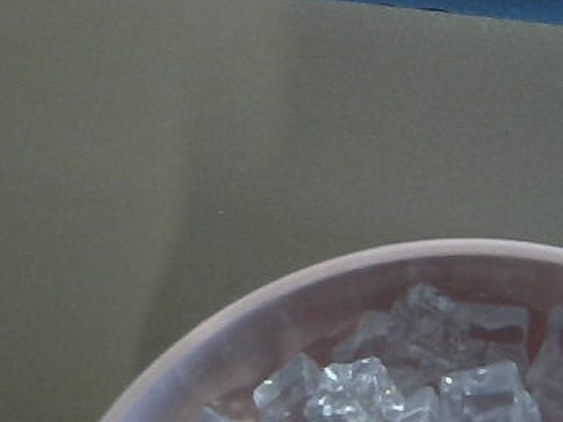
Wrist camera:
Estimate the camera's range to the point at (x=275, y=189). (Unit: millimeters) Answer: That's 264 mm.
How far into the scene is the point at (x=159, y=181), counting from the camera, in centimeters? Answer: Its depth is about 27.1 cm.
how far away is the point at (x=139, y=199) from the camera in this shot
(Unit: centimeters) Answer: Somewhere near 27.3 cm.
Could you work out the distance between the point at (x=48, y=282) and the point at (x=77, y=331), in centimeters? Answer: Roughly 2.1 cm in a straight line.
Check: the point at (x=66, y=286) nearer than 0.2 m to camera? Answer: no
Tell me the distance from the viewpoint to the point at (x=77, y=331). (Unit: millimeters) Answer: Depth: 276 mm.
